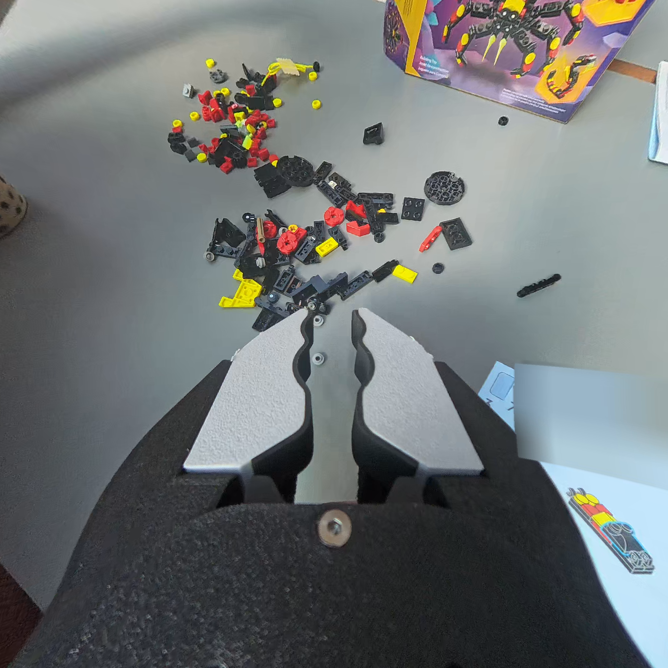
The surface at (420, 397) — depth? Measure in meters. About 0.08 meters from the camera.
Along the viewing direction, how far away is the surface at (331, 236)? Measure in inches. About 9 inches from the camera.
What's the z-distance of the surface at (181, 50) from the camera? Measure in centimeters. About 30 centimeters from the camera.
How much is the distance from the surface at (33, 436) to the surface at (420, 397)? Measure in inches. Roughly 10 inches.
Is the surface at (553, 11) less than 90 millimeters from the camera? Nope
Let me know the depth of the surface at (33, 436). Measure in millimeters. Maybe 183 millimeters.
